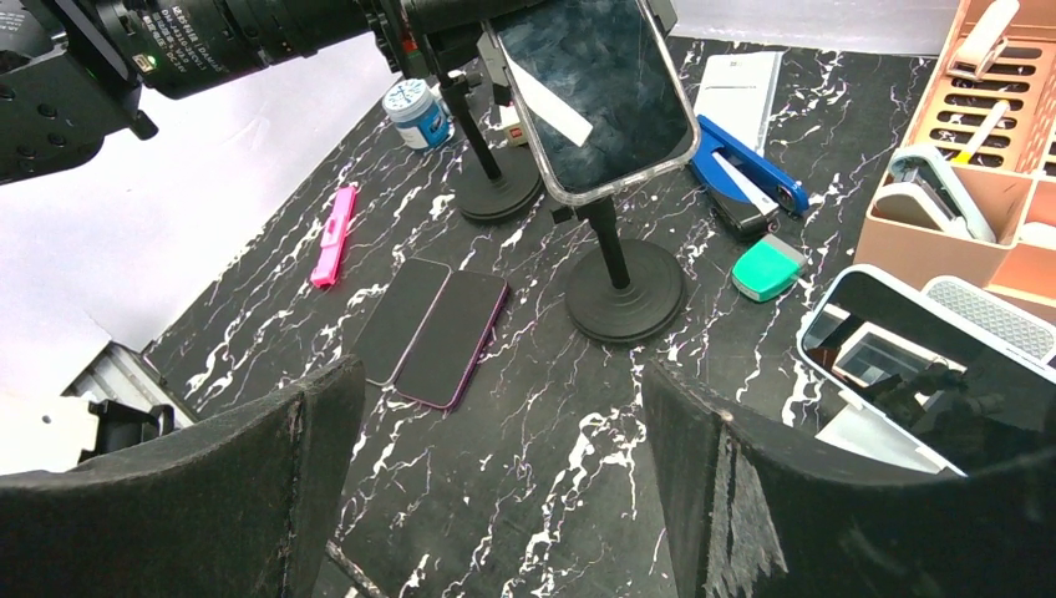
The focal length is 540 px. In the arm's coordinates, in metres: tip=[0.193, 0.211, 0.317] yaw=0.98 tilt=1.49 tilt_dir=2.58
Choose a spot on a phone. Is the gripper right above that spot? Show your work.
Phone: pixel (598, 94)
Where the gripper would land: (660, 558)
Gap right in the picture ≈ 0.034 m, ignoring height (the point only appears left of the landing spot because of the viewpoint)
Gap up in the picture ≈ 0.148 m
Picture right, in the arm's axes = (cos(yaw), sin(yaw)) = (cos(0.98), sin(0.98)) = (0.557, 0.830)
Picture up, in the arm's axes = (-sin(yaw), cos(yaw)) = (-0.830, 0.557)
Move = gap right × picture right + gap up × picture up = 0.034 × (0.557, 0.830) + 0.148 × (-0.830, 0.557) = (-0.104, 0.111) m
Target = tip + move = (0.193, 0.211) + (-0.104, 0.111) = (0.089, 0.322) m
Length of the move = √((-0.104)² + 0.111²) = 0.152 m
Lined up (within 0.02 m)? 0.152 ≥ 0.02, so no
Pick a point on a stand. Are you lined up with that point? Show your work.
Stand: pixel (625, 294)
Where the gripper would land: (660, 558)
Gap right in the picture ≈ 0.005 m, ignoring height (the point only appears left of the landing spot because of the viewpoint)
Gap up in the picture ≈ 0.217 m
Picture right, in the arm's axes = (cos(yaw), sin(yaw)) = (cos(0.98), sin(0.98)) = (0.557, 0.830)
Picture up, in the arm's axes = (-sin(yaw), cos(yaw)) = (-0.830, 0.557)
Move = gap right × picture right + gap up × picture up = 0.005 × (0.557, 0.830) + 0.217 × (-0.830, 0.557) = (-0.177, 0.125) m
Target = tip + move = (0.193, 0.211) + (-0.177, 0.125) = (0.016, 0.336) m
Length of the move = √((-0.177)² + 0.125²) = 0.217 m
Lined up (within 0.02 m)? 0.217 ≥ 0.02, so no
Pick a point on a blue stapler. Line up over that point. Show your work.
Blue stapler: pixel (747, 168)
Where the gripper would land: (660, 558)
Gap right in the picture ≈ 0.137 m
Gap up in the picture ≈ 0.327 m
Picture right, in the arm's axes = (cos(yaw), sin(yaw)) = (cos(0.98), sin(0.98)) = (0.557, 0.830)
Picture up, in the arm's axes = (-sin(yaw), cos(yaw)) = (-0.830, 0.557)
Move = gap right × picture right + gap up × picture up = 0.137 × (0.557, 0.830) + 0.327 × (-0.830, 0.557) = (-0.195, 0.296) m
Target = tip + move = (0.193, 0.211) + (-0.195, 0.296) = (-0.002, 0.507) m
Length of the move = √((-0.195)² + 0.296²) = 0.354 m
Lined up already (within 0.02 m)? 0.354 ≥ 0.02, so no
